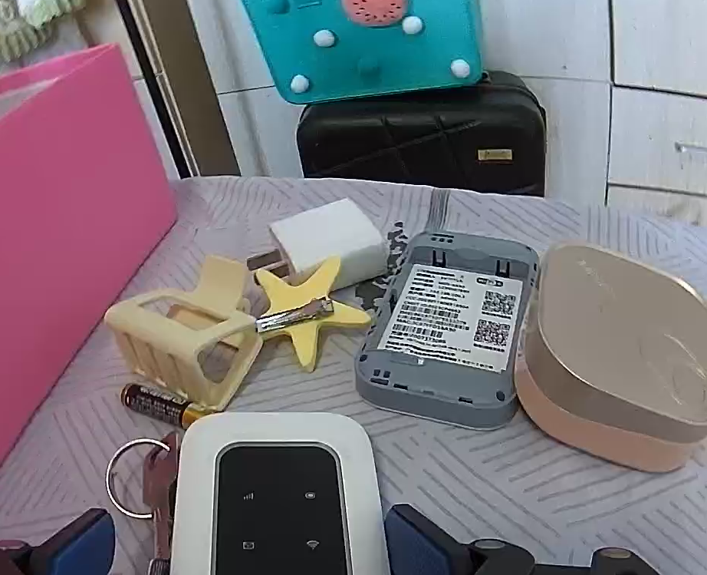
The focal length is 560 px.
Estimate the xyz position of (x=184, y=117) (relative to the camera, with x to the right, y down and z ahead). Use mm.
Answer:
(-370, -403, 1237)

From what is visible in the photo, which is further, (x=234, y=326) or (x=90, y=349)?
(x=90, y=349)

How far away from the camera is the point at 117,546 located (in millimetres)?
158

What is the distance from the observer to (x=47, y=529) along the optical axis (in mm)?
164

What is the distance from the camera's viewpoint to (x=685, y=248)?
0.824 feet

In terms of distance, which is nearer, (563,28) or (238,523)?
(238,523)

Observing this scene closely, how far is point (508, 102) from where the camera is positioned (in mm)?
763

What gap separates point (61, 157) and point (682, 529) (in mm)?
275

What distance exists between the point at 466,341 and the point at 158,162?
0.628 feet

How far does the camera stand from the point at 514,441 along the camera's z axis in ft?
0.584

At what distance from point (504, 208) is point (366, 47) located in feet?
1.816

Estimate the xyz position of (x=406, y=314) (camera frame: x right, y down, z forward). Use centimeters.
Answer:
(2.1, 1.0, 22.3)

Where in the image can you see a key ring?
(133, 480)

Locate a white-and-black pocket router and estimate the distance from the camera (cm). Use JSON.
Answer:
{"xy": [278, 542], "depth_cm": 12.5}

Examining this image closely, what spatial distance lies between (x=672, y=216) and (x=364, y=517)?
42.40 inches

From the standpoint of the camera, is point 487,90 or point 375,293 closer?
point 375,293

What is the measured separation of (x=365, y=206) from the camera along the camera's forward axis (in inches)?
11.58

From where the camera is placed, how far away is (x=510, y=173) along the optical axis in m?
0.784

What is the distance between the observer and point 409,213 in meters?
0.286
